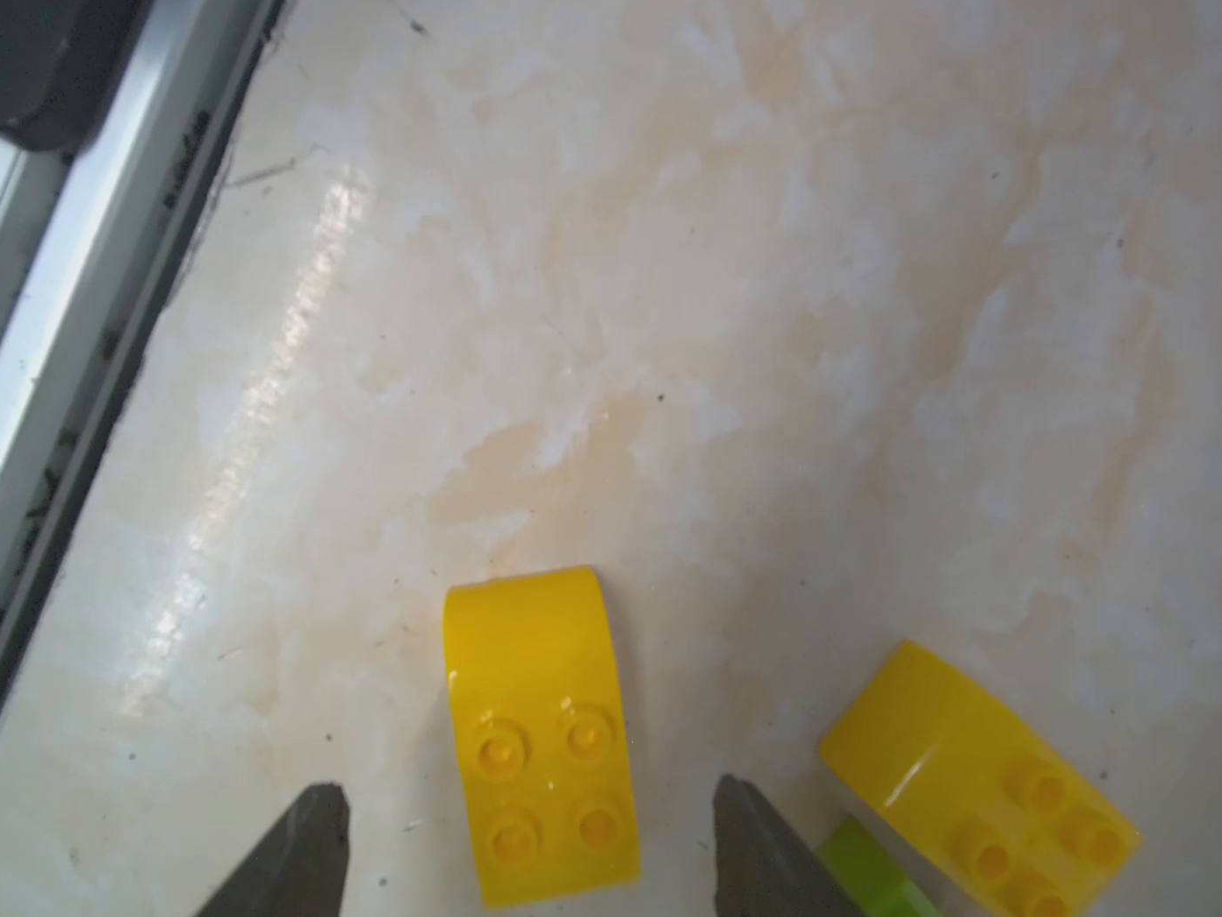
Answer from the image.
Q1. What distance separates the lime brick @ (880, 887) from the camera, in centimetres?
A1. About 12.0 centimetres

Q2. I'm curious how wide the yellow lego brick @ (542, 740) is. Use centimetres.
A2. About 3.0 centimetres

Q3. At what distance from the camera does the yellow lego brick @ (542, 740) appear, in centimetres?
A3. About 10.6 centimetres

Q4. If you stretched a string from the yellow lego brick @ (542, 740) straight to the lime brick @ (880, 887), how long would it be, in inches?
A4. About 3.1 inches

